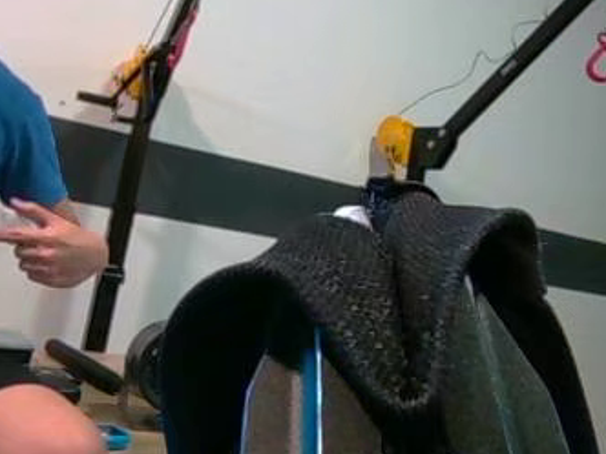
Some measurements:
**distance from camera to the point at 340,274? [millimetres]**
81

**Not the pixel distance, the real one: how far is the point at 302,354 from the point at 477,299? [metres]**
0.022

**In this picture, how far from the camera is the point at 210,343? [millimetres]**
92

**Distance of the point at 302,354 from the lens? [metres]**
0.075

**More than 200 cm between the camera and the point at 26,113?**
No.

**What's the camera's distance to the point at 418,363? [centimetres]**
7.3

